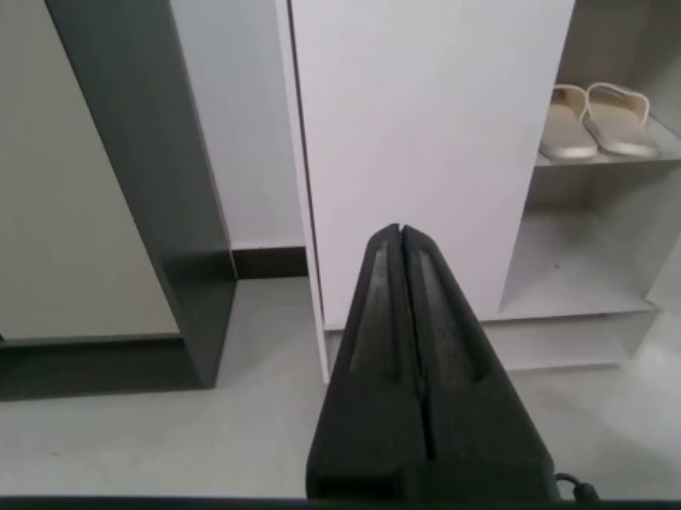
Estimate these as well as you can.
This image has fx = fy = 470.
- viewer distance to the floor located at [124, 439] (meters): 0.645
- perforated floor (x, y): Can't see any perforated floor
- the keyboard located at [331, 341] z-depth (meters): Not in this picture
